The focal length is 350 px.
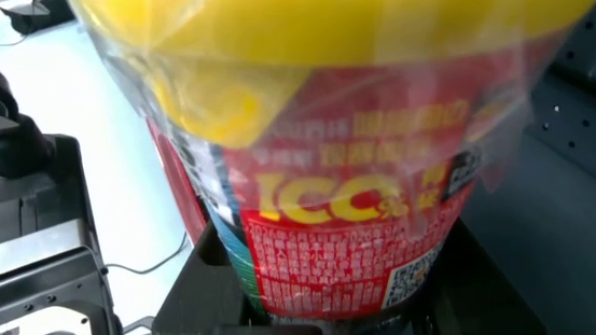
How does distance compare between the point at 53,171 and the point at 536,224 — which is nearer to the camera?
the point at 536,224

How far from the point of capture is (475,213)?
12.54 inches

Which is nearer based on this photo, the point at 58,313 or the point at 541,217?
the point at 541,217

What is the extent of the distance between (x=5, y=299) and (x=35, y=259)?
0.056 m

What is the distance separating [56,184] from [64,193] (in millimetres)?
22

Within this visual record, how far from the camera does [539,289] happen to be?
28.6 cm

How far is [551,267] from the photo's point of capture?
0.950 ft

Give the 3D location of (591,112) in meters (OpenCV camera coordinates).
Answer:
(0.251, -0.047, 0.301)

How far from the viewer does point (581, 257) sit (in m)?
0.286

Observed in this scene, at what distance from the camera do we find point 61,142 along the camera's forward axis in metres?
0.591

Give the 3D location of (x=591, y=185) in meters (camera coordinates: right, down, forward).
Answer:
(0.257, 0.016, 0.307)

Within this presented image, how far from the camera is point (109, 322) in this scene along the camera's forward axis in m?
0.433

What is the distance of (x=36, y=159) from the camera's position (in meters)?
0.537

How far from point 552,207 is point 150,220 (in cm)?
127.1

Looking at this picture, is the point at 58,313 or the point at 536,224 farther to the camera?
the point at 58,313

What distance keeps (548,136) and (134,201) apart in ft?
4.484

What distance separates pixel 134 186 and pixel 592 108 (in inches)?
56.68

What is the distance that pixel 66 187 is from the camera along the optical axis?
53.8 centimetres

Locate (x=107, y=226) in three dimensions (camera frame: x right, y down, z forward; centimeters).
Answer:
(-72.0, 22.4, 132.1)

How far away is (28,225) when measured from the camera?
19.33 inches

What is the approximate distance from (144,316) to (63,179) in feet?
2.258
